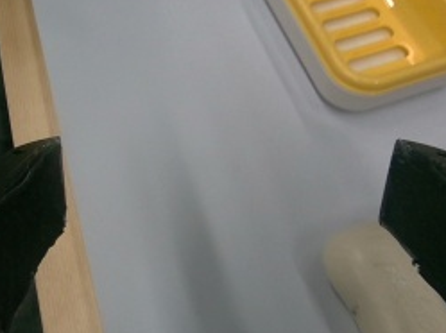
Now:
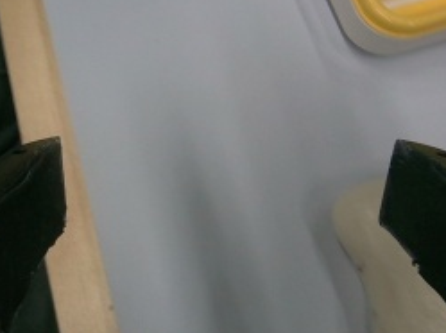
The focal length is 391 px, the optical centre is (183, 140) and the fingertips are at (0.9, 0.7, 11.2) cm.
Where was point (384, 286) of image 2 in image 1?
[378, 326]
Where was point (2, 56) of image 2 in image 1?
[6, 122]
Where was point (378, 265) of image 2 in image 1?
[370, 306]
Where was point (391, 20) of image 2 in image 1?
[358, 79]
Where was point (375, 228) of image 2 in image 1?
[364, 270]
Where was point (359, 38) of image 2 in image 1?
[333, 97]
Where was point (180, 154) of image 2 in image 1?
[173, 206]
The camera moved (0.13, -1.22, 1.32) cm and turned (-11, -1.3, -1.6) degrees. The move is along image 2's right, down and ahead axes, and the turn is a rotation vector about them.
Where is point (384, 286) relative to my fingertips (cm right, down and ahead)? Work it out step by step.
In image 1: (378, 326)
Lens distortion: small
Corrected for the turn = (378, 326) rotated by (11, 1.3, 1.6) degrees = (371, 247)
Shift in y = 247 - 286 = -39 px
Pixels from centre = 247 - 140 = 107 px
Depth = (focal length · move down - pixels from centre · move ahead) / shift = (391 · (-1.22) - 107 · 1.32) / (-39) = (-477.02 - 141.24) / (-39) = -618.26 / (-39) = 15.9 cm
Right of the camera = (x - centre x) · depth / focal length = (384 - 183) · 15.9 / 391 = 8.2 cm
Down from the camera = (y - centre y) · depth / focal length = (286 - 140) · 15.9 / 391 = 5.9 cm
Offset = (right, down, depth) - fingertips = (8.2, 5.9, 15.9) - (0.9, 0.7, 11.2) = (7.3, 5.2, 4.7) cm
Between the fingers? no
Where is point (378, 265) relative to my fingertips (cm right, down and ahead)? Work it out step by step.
In image 1: (370, 306)
Lens distortion: small
Corrected for the turn = (370, 306) rotated by (11, 1.3, 1.6) degrees = (366, 229)
Shift in y = 229 - 265 = -36 px
Pixels from centre = 229 - 140 = 89 px
Depth = (focal length · move down - pixels from centre · move ahead) / shift = (391 · (-1.22) - 89 · 1.32) / (-36) = (-477.02 - 117.48) / (-36) = -594.5 / (-36) = 16.5 cm
Right of the camera = (x - centre x) · depth / focal length = (378 - 183) · 16.5 / 391 = 8.2 cm
Down from the camera = (y - centre y) · depth / focal length = (265 - 140) · 16.5 / 391 = 5.3 cm
Offset = (right, down, depth) - fingertips = (8.2, 5.3, 16.5) - (0.9, 0.7, 11.2) = (7.3, 4.6, 5.3) cm
Between the fingers? no
